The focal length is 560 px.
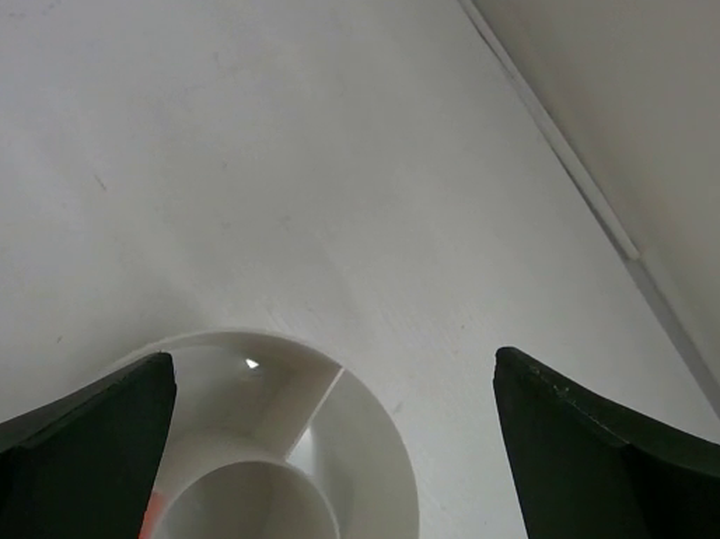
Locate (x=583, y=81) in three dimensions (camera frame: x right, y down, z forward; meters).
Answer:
(0.150, -0.126, 0.375)

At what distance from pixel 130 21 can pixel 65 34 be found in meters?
0.035

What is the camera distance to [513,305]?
0.367m

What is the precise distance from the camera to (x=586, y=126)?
39.5cm

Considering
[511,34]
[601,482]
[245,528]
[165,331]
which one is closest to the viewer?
[601,482]

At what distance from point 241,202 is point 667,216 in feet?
0.949

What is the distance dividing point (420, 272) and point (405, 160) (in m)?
0.072

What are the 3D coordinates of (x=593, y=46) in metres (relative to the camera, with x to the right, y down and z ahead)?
(0.148, -0.141, 0.356)

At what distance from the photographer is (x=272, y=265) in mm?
309

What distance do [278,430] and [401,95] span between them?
0.768 feet

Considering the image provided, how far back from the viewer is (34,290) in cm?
26.1

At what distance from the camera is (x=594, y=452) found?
8.7 cm

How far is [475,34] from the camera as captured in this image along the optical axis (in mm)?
396

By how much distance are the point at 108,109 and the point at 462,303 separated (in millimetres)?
232

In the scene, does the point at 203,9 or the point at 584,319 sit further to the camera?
the point at 584,319

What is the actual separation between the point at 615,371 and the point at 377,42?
0.280 meters

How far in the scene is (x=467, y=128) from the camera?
37.8 cm

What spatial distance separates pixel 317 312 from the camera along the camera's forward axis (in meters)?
0.314

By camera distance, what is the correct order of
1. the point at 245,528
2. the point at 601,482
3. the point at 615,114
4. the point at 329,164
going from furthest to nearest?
the point at 615,114
the point at 329,164
the point at 245,528
the point at 601,482

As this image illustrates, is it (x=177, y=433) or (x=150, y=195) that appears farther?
(x=150, y=195)

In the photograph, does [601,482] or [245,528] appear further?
[245,528]

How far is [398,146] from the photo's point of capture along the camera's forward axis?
13.95 inches

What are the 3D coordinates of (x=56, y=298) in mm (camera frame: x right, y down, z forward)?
(-147, 14, 264)
